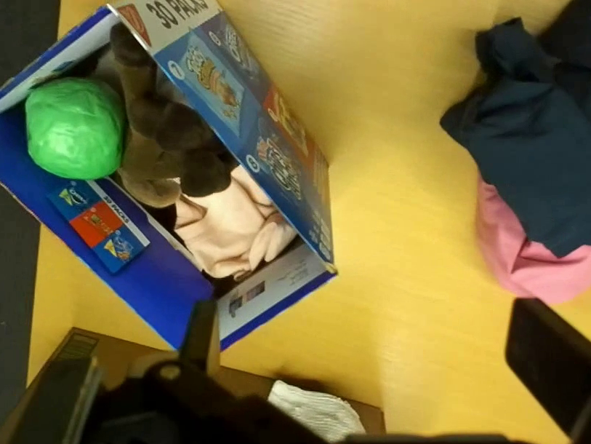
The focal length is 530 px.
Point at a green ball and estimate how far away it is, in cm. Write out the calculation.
Pixel: (75, 129)
Edges: (75, 77), (75, 180)
Size in pixels = 180 - 77 = 103 px
True size: about 7.4 cm
Depth = focal length * true size / size in pixels = 530 * 7.4 / 103 = 38.1 cm
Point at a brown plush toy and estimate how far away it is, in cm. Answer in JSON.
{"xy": [170, 135], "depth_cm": 34.7}
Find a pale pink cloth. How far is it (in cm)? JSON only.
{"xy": [228, 226], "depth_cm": 49.8}
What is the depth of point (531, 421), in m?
0.73
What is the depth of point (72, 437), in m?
0.09
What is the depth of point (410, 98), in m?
0.54
